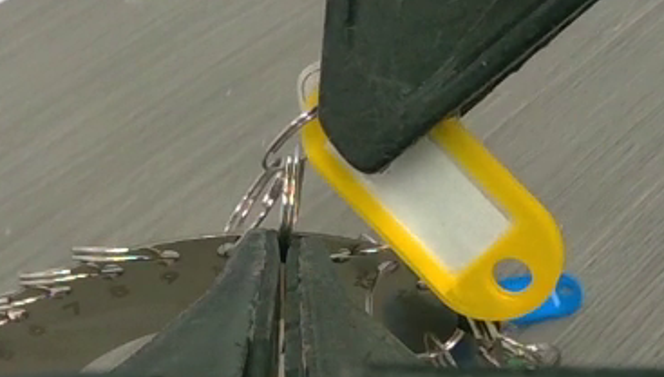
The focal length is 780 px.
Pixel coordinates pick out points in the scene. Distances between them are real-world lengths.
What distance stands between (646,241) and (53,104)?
0.373 metres

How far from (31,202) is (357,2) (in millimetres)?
384

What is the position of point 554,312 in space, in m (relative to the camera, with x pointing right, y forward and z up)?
(0.093, 0.335, -0.052)

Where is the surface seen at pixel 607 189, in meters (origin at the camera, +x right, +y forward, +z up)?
(0.131, 0.380, 0.000)

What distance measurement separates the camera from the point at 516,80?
0.445m

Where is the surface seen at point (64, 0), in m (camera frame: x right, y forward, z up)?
(-0.216, 0.614, 0.151)

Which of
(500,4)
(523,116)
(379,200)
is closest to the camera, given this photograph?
(500,4)

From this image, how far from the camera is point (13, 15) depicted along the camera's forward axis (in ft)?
2.002

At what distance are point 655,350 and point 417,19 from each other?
0.837 feet

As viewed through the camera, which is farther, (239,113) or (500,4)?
(239,113)

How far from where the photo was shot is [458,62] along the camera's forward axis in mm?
108

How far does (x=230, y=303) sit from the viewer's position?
105 mm

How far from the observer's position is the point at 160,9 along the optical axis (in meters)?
0.573

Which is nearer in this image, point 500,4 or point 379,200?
point 500,4

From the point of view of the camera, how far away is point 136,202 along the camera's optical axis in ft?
1.422

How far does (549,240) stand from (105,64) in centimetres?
46.9

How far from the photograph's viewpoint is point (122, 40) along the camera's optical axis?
554 mm

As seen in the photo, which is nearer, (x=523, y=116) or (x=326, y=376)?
(x=326, y=376)

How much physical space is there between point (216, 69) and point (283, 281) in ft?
1.336

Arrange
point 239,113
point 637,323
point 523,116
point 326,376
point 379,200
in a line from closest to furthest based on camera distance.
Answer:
point 326,376
point 379,200
point 637,323
point 523,116
point 239,113

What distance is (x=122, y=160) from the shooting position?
0.461 m

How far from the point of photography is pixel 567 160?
397 mm

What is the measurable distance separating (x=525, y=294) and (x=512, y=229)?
0.034ft
